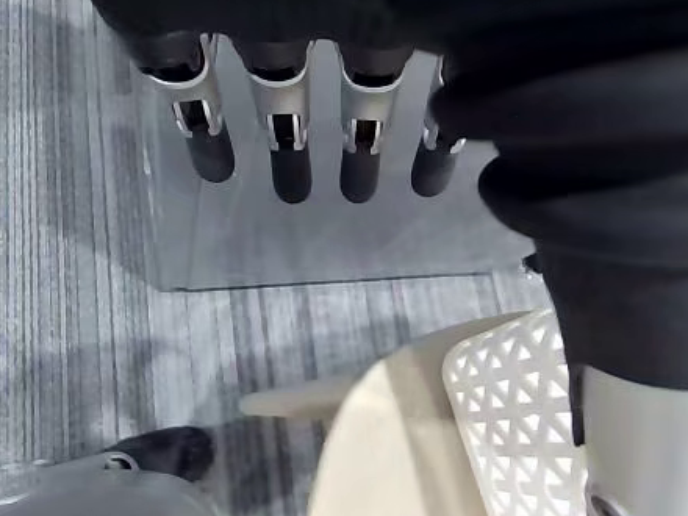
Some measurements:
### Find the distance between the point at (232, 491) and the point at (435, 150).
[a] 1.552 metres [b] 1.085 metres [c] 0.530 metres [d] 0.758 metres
c

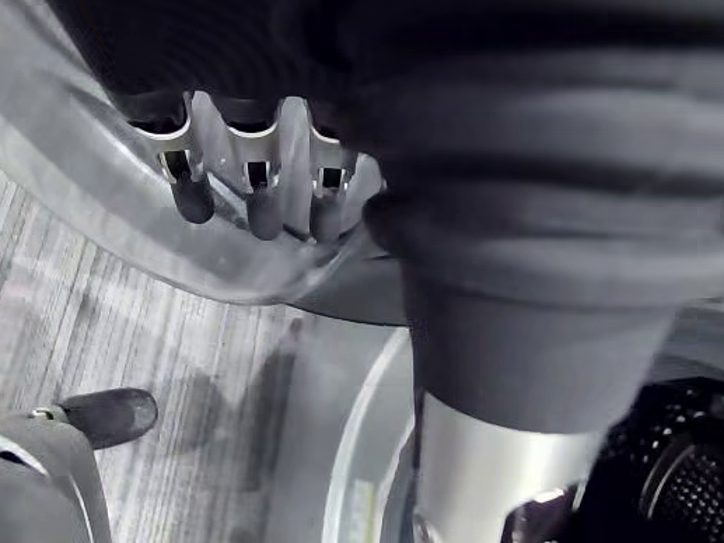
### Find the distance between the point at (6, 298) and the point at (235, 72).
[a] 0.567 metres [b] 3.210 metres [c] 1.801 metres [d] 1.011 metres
a

